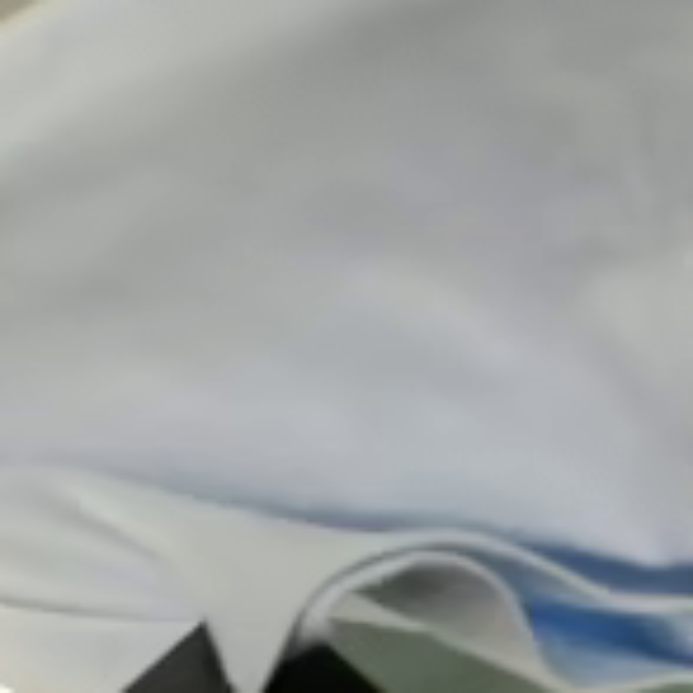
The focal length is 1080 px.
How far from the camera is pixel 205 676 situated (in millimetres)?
154

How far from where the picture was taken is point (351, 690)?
0.499 feet

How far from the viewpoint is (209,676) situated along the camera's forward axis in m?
0.15

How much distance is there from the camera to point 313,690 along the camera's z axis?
0.15 m

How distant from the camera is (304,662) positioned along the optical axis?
0.16 meters
